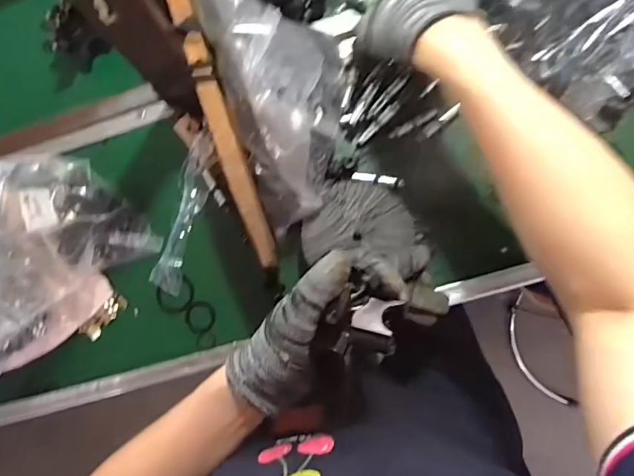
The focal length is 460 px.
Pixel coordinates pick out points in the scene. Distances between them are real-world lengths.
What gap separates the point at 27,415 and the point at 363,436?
0.323 metres

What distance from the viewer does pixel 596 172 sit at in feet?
1.021

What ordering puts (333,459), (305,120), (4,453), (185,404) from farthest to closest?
(4,453) → (305,120) → (185,404) → (333,459)

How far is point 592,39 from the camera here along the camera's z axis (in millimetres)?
428

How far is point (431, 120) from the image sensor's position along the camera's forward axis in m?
0.460

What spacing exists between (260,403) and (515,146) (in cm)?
24.5

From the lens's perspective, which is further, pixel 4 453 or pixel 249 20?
pixel 4 453

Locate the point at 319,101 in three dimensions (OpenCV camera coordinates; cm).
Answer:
(0.1, -12.6, 42.8)

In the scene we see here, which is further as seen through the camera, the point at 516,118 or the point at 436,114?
the point at 436,114

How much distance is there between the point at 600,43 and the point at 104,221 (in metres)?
0.467

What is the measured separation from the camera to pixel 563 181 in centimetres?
31.5

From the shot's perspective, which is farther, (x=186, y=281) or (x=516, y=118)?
(x=186, y=281)

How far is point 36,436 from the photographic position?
3.136ft

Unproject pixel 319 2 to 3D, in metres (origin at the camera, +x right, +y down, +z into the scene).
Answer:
(0.001, -0.237, 0.471)

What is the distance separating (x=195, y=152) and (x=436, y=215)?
0.800 ft

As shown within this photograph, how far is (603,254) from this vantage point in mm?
307

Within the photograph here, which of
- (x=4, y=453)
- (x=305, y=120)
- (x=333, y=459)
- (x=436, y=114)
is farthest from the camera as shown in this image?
(x=4, y=453)

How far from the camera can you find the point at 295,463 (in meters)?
0.298

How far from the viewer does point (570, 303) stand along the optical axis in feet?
1.102

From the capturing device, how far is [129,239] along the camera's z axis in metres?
0.435

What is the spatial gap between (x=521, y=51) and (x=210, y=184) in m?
0.314

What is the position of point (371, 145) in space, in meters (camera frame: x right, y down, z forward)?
(0.051, -0.090, 0.460)

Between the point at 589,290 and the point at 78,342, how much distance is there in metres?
0.434
